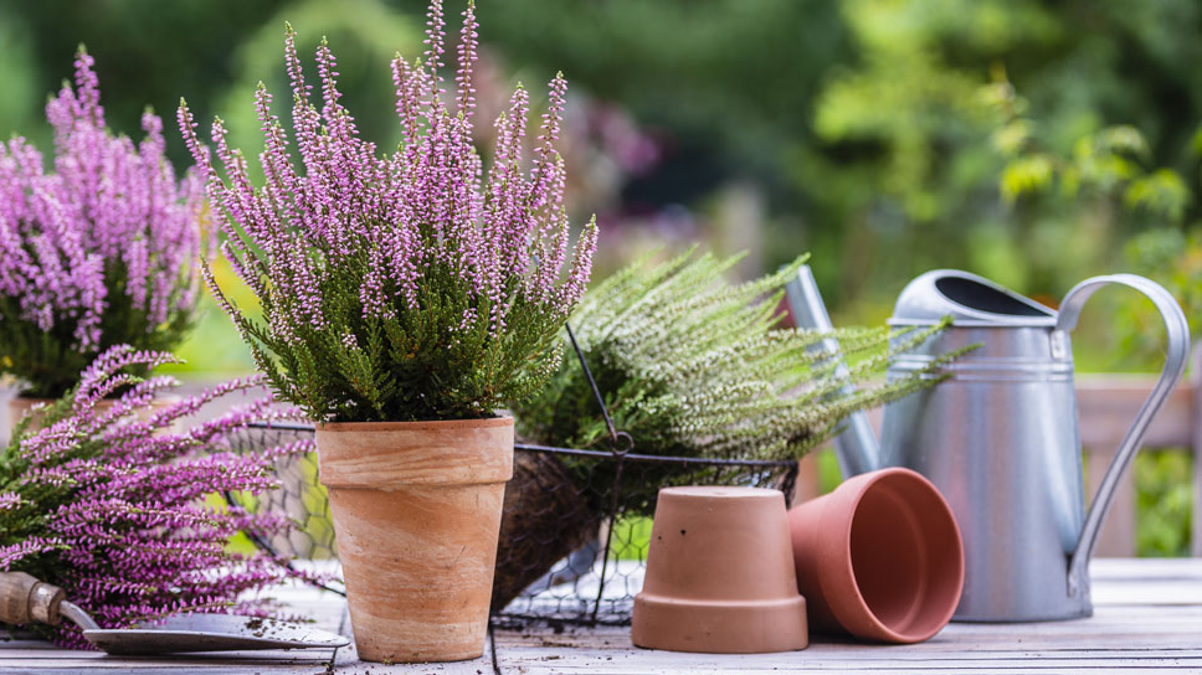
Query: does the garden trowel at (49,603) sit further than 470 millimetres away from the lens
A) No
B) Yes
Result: B)
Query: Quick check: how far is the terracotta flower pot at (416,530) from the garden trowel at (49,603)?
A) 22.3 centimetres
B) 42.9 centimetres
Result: A)
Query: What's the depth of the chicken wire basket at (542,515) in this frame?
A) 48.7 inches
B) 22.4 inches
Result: A)
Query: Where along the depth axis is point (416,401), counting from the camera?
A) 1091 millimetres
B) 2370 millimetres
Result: A)
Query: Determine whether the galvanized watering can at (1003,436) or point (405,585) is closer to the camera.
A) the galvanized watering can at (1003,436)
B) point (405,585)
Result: B)
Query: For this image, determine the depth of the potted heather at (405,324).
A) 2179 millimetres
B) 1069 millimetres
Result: B)
